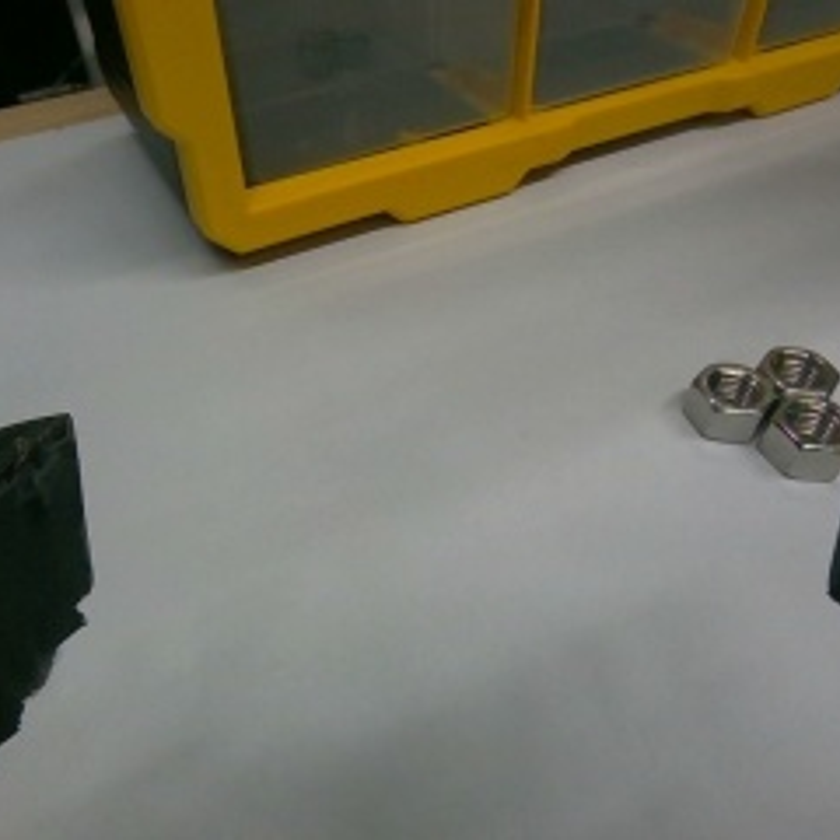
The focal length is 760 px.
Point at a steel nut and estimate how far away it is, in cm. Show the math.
Pixel: (729, 393)
Endpoints: (708, 439), (744, 367)
Size in pixels = √((744 - 708)² + (439 - 367)²) = 80 px
Real size ≈ 2.3 cm
Distance = focal length · real size / size in pixels = 760 · 2.3 / 80 = 21.8 cm
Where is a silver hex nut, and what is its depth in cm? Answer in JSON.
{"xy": [799, 369], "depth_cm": 21.4}
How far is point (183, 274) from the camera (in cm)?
27.7
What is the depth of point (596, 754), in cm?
15.4
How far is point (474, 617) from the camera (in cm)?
17.7
